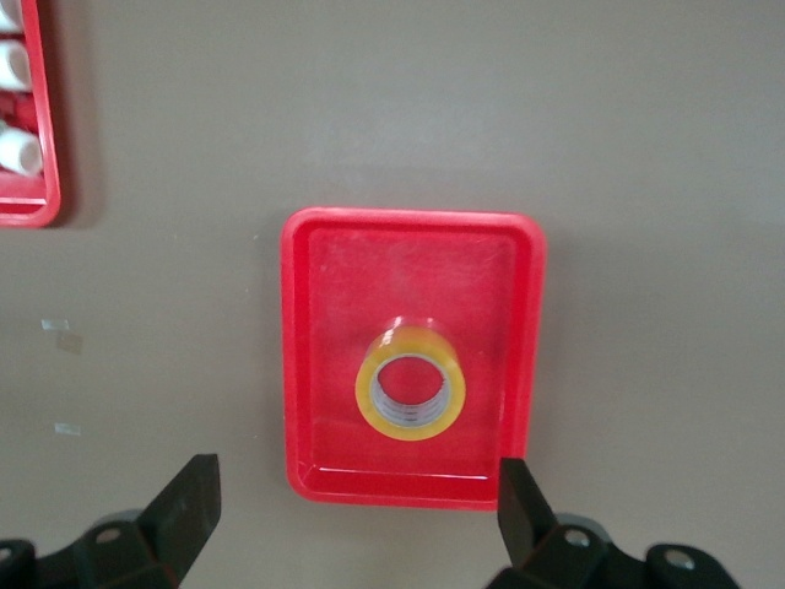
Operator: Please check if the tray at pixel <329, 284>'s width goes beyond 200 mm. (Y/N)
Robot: Y
